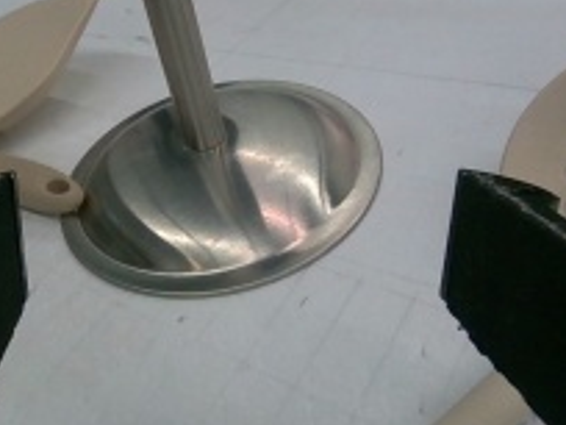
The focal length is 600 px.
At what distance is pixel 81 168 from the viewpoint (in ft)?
0.95

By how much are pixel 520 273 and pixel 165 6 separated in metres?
0.17

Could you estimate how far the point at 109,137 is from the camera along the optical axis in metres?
0.30

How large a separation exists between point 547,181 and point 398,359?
0.08m

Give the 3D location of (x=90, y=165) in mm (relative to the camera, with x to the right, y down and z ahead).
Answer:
(-96, -23, 288)

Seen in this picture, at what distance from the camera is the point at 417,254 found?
0.23 m

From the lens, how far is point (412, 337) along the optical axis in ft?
0.66

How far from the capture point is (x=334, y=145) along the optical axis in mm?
268

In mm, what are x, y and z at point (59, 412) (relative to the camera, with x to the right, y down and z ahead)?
(-75, 67, 195)

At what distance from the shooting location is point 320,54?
13.47 inches

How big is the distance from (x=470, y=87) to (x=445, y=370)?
153 mm

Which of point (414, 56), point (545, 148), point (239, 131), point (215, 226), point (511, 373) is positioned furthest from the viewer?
point (414, 56)

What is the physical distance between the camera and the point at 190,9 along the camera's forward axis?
218mm

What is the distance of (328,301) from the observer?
21.6cm

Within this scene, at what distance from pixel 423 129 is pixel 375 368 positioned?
123 millimetres

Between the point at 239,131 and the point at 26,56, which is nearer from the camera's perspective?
the point at 239,131

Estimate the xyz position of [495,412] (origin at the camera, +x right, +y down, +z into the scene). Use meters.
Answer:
(0.052, 0.050, 0.166)

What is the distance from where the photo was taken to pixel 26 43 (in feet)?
1.09

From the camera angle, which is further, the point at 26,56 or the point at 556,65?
the point at 26,56

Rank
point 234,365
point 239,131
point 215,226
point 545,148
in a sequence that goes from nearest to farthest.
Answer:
point 234,365, point 545,148, point 215,226, point 239,131

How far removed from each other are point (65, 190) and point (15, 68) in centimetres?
11.0

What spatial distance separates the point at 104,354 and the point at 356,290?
0.09 m

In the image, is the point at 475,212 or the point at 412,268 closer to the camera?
the point at 475,212
